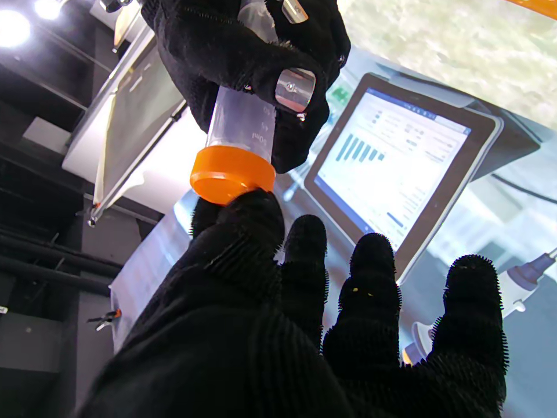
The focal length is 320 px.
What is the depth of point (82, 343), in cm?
197.1
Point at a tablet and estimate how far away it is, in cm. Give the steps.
Position in the image: (408, 143)
Opposite edges: (348, 236), (434, 99)
Apparent size = sqrt((434 - 348)^2 + (236 - 99)^2) = 162 px
Physical size: about 37.5 cm
Depth = focal length * physical size / apparent size = 320 * 37.5 / 162 = 74.1 cm
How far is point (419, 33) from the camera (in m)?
0.504
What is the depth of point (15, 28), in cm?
357.6
